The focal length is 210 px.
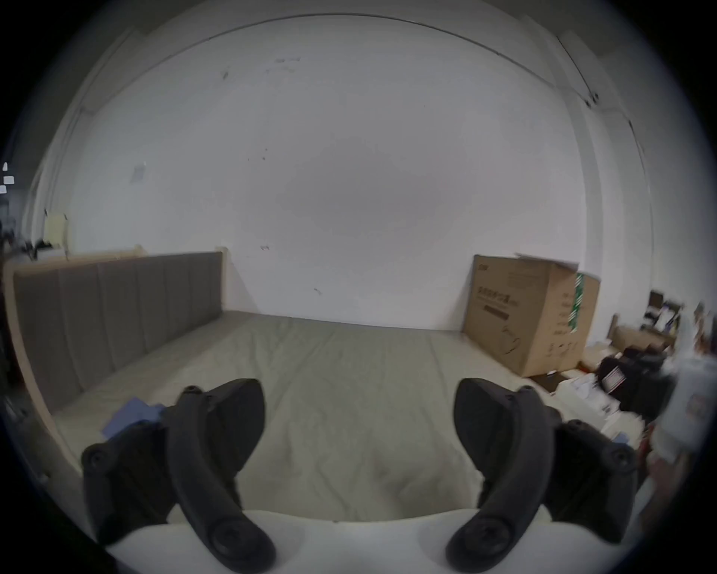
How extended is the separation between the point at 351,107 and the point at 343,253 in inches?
37.03

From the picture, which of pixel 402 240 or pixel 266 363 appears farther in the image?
pixel 402 240

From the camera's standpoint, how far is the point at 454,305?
123.7 centimetres

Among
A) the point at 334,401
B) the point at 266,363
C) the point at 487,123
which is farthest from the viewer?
the point at 487,123

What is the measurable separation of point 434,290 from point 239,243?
46.50 inches

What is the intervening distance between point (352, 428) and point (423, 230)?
1048 mm

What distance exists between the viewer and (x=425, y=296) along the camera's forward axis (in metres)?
1.215

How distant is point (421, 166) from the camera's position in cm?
108.7

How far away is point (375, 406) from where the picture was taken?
51.8 centimetres

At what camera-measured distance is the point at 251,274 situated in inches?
44.65

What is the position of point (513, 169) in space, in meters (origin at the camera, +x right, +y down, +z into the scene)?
(1.090, -0.836, 1.085)

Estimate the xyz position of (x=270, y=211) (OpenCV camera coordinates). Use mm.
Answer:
(-499, -430, 1086)

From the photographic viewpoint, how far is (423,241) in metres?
1.161

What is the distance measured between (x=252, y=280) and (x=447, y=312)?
1.194 metres

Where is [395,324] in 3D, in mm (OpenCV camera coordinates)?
(215, 214, 1229)

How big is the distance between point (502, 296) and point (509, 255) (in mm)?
470

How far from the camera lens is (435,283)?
1.206m

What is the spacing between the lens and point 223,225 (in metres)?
1.076

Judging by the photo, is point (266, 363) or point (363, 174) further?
point (363, 174)

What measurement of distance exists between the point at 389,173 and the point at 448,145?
467mm

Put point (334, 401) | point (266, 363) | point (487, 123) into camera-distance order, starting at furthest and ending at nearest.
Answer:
point (487, 123) > point (266, 363) > point (334, 401)

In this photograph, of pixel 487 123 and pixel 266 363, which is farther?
pixel 487 123

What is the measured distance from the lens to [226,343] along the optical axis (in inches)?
28.63
